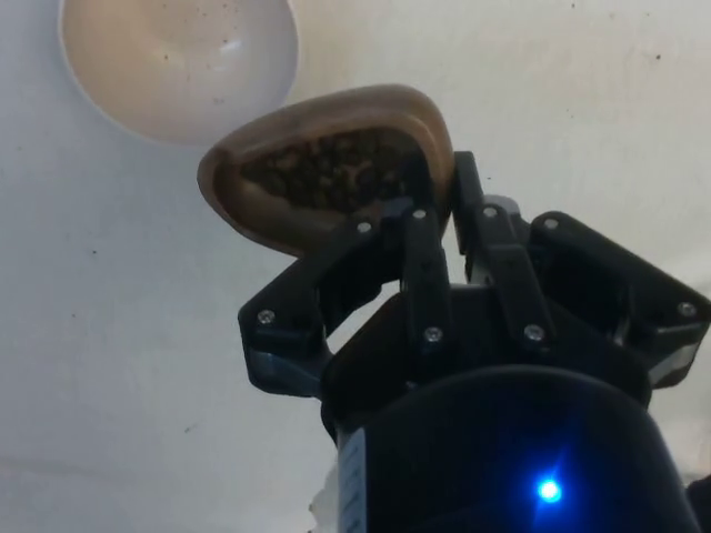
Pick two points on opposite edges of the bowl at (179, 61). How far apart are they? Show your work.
Actual span ≈ 11.2 cm
Opposite edges: (73, 73), (294, 73)
Span in the image = 294 - 73 = 221 px
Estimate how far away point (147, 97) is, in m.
0.384
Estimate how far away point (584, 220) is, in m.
0.523
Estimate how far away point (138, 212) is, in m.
0.474
